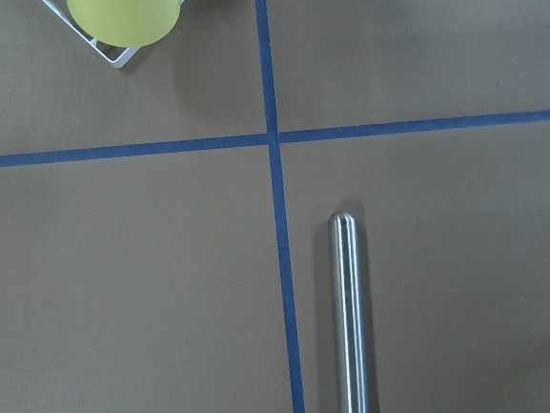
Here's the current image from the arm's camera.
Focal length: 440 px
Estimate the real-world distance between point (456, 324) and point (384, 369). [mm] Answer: 74
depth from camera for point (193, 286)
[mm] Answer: 380
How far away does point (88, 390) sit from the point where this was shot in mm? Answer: 371
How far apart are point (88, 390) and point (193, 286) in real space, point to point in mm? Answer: 124
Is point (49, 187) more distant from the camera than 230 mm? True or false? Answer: true
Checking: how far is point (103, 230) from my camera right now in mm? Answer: 378
